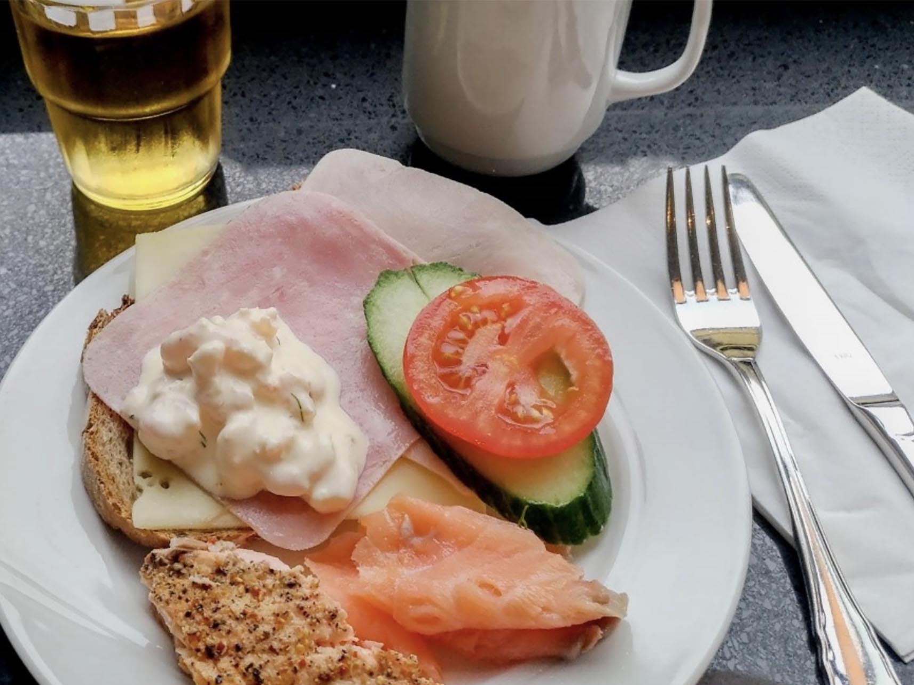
If you measured the cucumber slice at [492, 478] with a tape, what would you get along its longest side?
A) 104 mm
B) 64 mm
-> A
What's the straight distance from the grilled salmon fillet at [273, 640] over to the sliced ham at [314, 306]?
A) 79 mm
B) 138 mm
-> B
Quick check: width of the sliced ham at [314, 306]?
A) 66 mm
B) 116 mm
-> B
